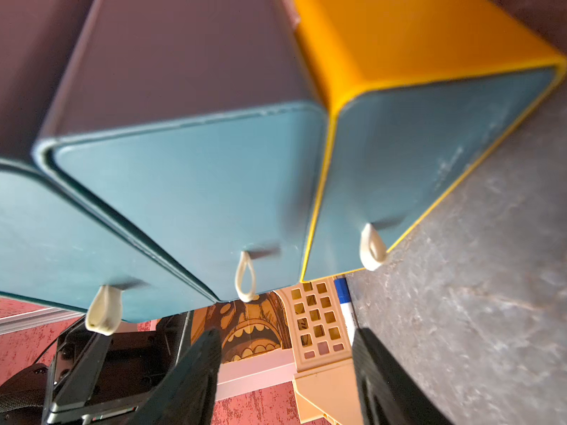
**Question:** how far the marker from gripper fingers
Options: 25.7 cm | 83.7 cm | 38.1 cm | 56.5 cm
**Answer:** 25.7 cm

